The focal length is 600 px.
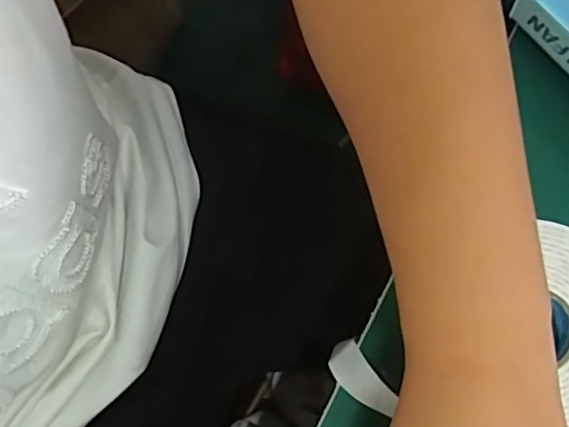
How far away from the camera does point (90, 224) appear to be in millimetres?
343

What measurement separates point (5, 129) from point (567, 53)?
0.925 feet

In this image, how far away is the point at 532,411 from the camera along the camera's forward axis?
8.16 inches

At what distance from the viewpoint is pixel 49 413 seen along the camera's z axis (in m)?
0.382

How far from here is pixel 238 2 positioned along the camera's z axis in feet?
3.754

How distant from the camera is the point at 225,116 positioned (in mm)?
578

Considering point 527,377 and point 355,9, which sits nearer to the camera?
point 527,377

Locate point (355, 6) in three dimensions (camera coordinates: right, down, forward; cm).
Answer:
(3.2, -9.0, 26.9)

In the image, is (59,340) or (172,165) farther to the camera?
(172,165)

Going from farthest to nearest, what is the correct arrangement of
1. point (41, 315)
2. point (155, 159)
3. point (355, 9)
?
point (155, 159) > point (41, 315) > point (355, 9)

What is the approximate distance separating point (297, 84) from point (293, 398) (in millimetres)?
683

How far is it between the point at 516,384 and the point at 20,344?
259mm

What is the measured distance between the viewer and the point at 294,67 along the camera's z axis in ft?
3.687

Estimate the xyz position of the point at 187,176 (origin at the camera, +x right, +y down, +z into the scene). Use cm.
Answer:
(-7.4, -2.8, 47.7)

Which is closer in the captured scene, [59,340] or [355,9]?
[355,9]

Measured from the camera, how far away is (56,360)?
360 mm

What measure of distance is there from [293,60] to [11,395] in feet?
2.903

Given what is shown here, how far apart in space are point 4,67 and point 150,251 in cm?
18.8

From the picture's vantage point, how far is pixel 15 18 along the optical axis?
0.239m

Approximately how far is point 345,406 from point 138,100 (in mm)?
289

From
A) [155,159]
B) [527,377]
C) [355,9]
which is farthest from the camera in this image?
[155,159]

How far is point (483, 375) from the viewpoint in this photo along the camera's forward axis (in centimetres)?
21.0

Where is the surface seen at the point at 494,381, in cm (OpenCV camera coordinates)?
(7.6, 6.1, 20.9)
